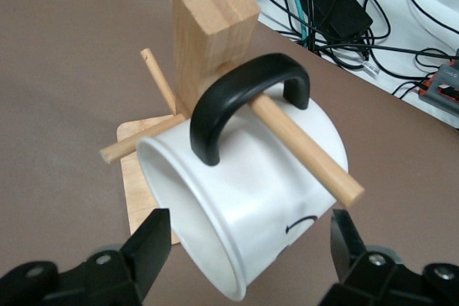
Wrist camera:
The straight-line distance between the gripper tips and the white cup seen at (239, 210) is 3.1 centimeters.
